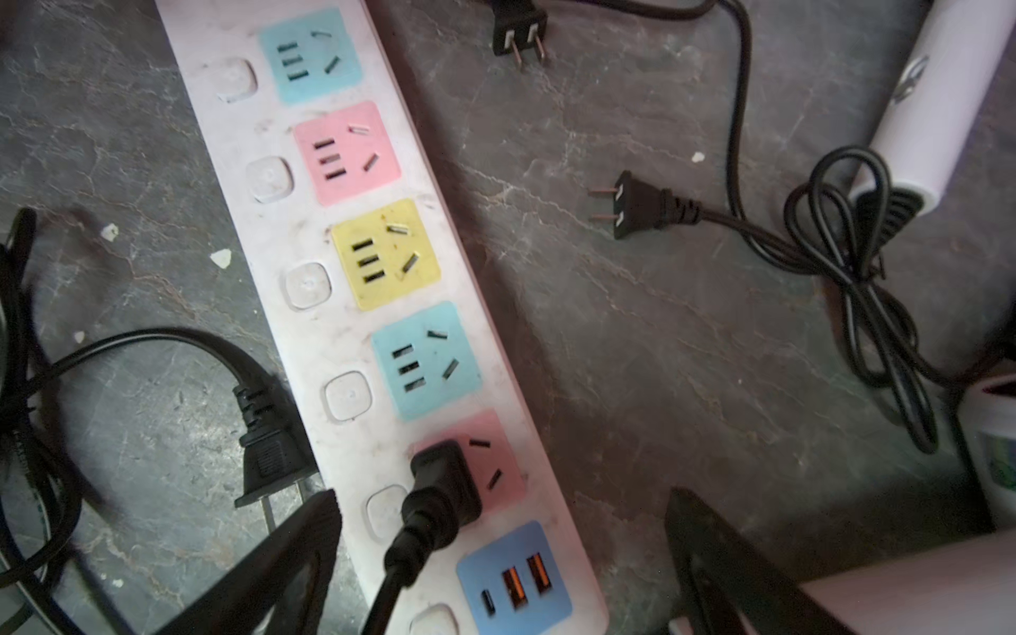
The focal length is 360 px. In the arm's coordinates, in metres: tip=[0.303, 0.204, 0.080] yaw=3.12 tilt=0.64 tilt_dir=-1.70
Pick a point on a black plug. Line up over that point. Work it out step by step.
Black plug: at (445, 483)
Where the gripper would land: (494, 474)
Offset right in the picture: about -0.018 m
Offset up in the picture: about 0.002 m
Picture right, in the arm's axes = (cos(yaw), sin(yaw)) = (cos(3.12), sin(3.12)) = (-1.000, 0.022)
Picture up, in the arm's axes = (-sin(yaw), cos(yaw)) = (-0.022, -1.000)
Move = offset right * picture right + offset up * picture up = -0.018 * (-1.000, 0.022) + 0.002 * (-0.022, -1.000) = (0.018, -0.002) m
Target = tip + move = (0.303, 0.204) + (0.018, -0.002) = (0.321, 0.202) m
Length of the move = sqrt(0.018^2 + (-0.002)^2) = 0.018 m
Lined up before moving (within 0.02 m)? 0.018 < 0.02, so yes
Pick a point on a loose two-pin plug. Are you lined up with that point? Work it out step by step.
Loose two-pin plug: at (638, 206)
Where the gripper would land: (494, 474)
Offset right in the picture: about 0.066 m
Offset up in the picture: about 0.108 m
Picture right, in the arm's axes = (cos(yaw), sin(yaw)) = (cos(3.12), sin(3.12)) = (-1.000, 0.022)
Picture up, in the arm's axes = (-sin(yaw), cos(yaw)) = (-0.022, -1.000)
Move = offset right * picture right + offset up * picture up = 0.066 * (-1.000, 0.022) + 0.108 * (-0.022, -1.000) = (-0.068, -0.107) m
Target = tip + move = (0.303, 0.204) + (-0.068, -0.107) = (0.235, 0.097) m
Length of the move = sqrt((-0.068)^2 + (-0.107)^2) = 0.127 m
Lined up (within 0.02 m)? 0.127 >= 0.02, so no
